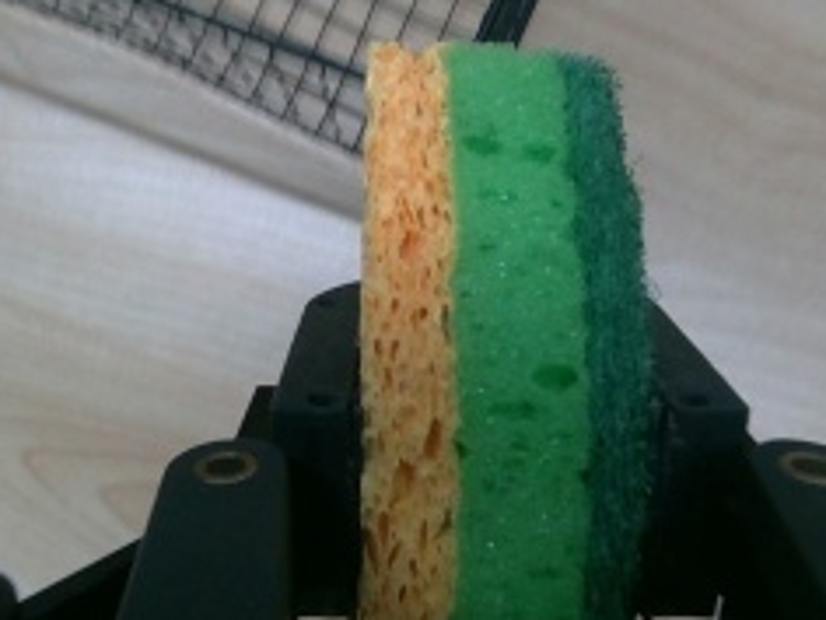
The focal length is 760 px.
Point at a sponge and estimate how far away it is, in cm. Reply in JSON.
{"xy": [509, 404], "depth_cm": 6.7}
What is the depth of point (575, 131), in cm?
7.5
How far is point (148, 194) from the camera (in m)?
0.250
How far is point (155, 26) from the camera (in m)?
0.259
